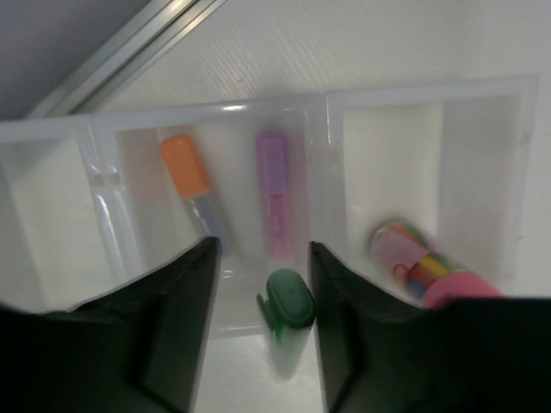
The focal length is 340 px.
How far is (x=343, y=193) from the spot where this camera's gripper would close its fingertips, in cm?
6.8

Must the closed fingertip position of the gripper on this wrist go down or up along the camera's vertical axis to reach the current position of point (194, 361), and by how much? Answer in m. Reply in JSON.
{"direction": "down", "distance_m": 0.034}

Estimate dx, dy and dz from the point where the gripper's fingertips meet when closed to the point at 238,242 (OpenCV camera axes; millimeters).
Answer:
(-24, 10, 127)

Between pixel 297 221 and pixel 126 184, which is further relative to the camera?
pixel 297 221

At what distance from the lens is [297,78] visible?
249 mm

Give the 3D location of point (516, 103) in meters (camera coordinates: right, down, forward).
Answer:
(0.137, -0.060, 0.189)

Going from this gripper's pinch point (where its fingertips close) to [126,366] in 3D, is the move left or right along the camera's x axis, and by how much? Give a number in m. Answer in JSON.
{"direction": "left", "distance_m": 0.022}

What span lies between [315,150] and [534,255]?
25.3cm

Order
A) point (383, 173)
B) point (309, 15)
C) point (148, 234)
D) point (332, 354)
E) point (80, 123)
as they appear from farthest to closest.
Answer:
point (383, 173) → point (309, 15) → point (148, 234) → point (80, 123) → point (332, 354)

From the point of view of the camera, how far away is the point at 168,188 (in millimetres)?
261

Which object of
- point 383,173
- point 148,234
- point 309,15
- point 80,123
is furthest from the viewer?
point 383,173

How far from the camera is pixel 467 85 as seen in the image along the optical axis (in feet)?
0.602

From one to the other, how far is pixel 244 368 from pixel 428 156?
0.823 feet

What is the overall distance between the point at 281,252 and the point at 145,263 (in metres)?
0.108

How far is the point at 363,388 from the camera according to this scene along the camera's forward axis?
0.216 ft

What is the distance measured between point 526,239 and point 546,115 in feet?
0.349

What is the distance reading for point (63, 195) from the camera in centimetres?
26.1

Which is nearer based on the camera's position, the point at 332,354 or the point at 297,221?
the point at 332,354

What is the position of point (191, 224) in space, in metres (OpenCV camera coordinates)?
(-0.067, 0.012, 0.269)

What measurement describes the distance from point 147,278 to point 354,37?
0.226 metres

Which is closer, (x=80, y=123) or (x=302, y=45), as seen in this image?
(x=80, y=123)

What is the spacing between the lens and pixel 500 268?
0.713 ft

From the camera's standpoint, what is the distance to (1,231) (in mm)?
249

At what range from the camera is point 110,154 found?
181 mm

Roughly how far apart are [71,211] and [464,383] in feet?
0.962

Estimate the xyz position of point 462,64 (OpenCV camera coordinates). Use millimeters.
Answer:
(141, -110, 252)

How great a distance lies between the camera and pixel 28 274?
10.70 inches
